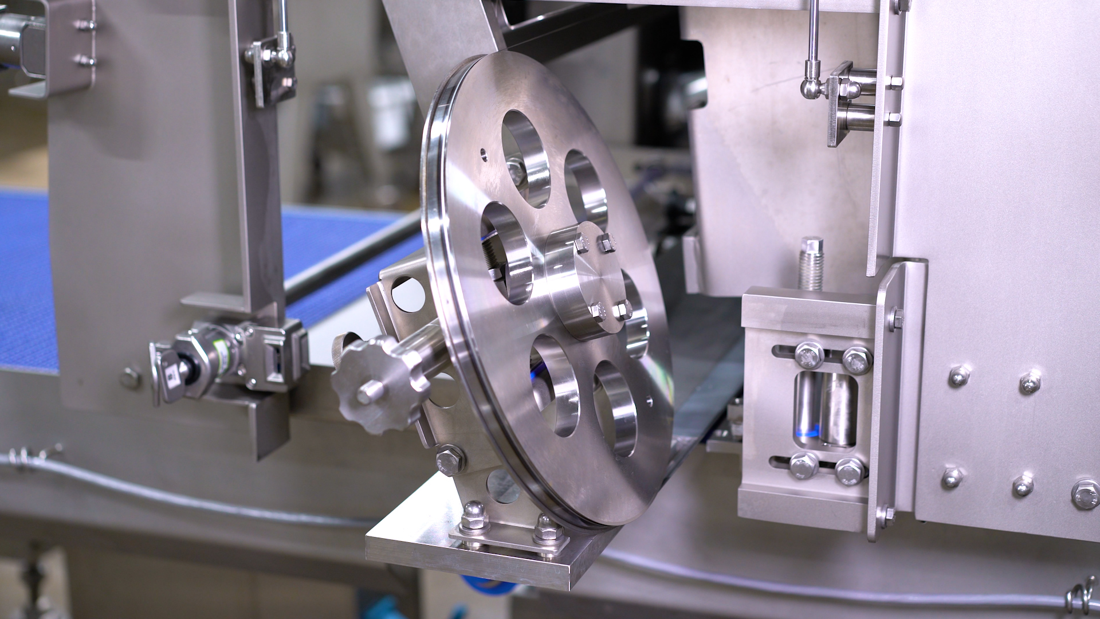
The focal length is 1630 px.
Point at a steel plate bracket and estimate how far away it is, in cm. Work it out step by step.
Pixel: (895, 394)
Opposite edges: (873, 541), (904, 261)
Size in the image = √((904 - 873)² + (541 - 261)²) = 282 px
Real size ≈ 17.8 cm
Depth = focal length × real size / size in the image = 1630 × 17.8 / 282 = 102.9 cm
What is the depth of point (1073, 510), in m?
1.016
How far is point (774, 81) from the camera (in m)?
1.140
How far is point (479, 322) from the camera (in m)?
0.877
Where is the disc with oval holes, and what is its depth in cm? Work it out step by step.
Pixel: (547, 290)
Opposite edges: (481, 58), (613, 524)
Size in the image = √((613 - 481)² + (524 - 58)²) = 484 px
Real size ≈ 28.5 cm
Depth = focal length × real size / size in the image = 1630 × 28.5 / 484 = 96.0 cm
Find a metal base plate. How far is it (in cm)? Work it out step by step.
Pixel: (448, 554)
Opposite edges: (371, 530), (591, 565)
Size in the image = √((591 - 371)² + (565 - 530)²) = 223 px
Real size ≈ 12.9 cm
Depth = focal length × real size / size in the image = 1630 × 12.9 / 223 = 94.3 cm
